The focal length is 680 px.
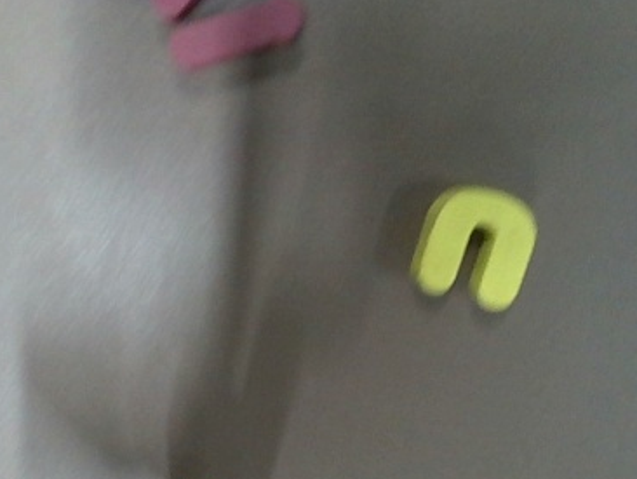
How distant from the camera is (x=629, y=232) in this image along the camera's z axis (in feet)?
0.548

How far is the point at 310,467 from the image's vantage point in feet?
0.541

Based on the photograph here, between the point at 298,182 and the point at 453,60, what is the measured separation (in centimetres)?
4.4

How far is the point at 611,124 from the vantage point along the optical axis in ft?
0.537

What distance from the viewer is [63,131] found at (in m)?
0.148

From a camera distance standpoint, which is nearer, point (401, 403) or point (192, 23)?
point (192, 23)

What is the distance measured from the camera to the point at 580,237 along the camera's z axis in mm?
166

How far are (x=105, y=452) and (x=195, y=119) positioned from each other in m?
0.083

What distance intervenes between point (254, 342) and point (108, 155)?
0.055 metres

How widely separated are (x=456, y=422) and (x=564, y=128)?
0.074m

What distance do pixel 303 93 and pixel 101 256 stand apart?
0.059m

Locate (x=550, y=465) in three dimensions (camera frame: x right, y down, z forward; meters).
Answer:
(0.057, 0.057, 0.172)

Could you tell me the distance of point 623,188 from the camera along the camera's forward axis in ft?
0.543

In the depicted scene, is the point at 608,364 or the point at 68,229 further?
the point at 608,364

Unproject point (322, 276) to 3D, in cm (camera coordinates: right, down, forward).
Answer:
(0.1, 0.9, 15.9)

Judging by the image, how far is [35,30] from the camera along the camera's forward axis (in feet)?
0.474

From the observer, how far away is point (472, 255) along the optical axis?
0.163 m

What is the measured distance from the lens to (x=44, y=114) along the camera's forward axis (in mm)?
147

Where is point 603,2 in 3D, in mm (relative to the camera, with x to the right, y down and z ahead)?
(62, -52, 160)

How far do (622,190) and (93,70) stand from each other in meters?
0.124

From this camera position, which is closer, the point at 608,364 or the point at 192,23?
the point at 192,23
